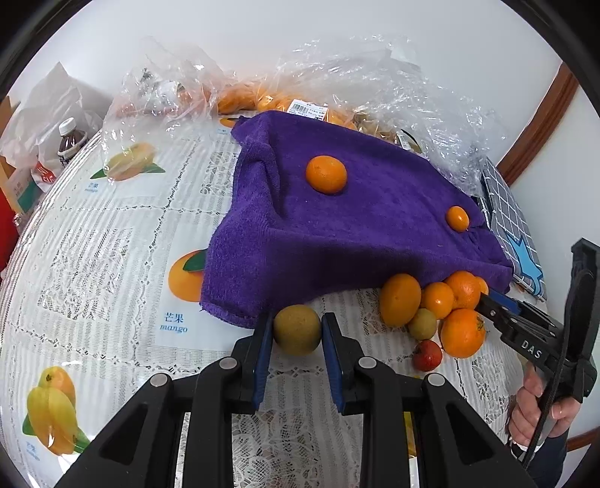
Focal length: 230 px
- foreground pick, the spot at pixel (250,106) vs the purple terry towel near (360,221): the purple terry towel near (360,221)
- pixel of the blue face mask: can't see any blue face mask
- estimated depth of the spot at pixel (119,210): 14.9cm
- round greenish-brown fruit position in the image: (296,329)
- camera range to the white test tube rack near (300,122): not visible
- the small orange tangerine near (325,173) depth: 19.9cm
